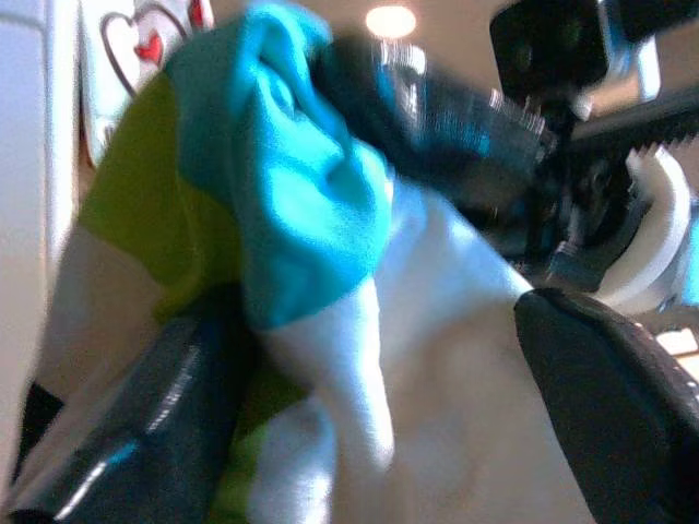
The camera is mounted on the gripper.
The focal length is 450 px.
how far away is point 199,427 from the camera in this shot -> 6.8 cm
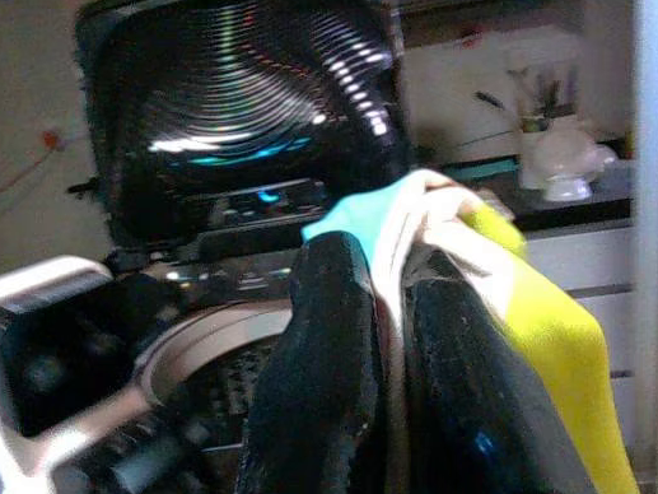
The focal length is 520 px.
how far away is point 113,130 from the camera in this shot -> 70.2 cm
